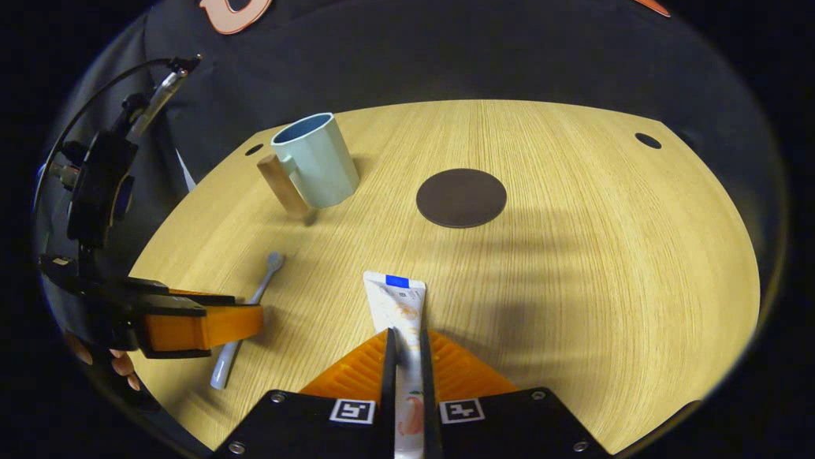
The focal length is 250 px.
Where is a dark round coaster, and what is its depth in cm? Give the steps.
Position in the image: (459, 196)
Edge pixels: (416, 198), (506, 198)
Size in pixels = 506 − 416 = 90 px
Real size ≈ 9.1 cm
Distance = focal length × real size / size in pixels = 250 × 9.1 / 90 = 25.3 cm
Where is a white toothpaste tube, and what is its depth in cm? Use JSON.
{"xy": [400, 295], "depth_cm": 15.8}
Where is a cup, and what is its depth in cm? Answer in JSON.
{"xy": [309, 170], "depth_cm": 24.4}
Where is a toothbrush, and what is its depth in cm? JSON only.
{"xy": [221, 371], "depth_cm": 14.2}
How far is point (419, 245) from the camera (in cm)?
21.5
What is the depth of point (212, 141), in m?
0.602
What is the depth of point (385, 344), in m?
0.124
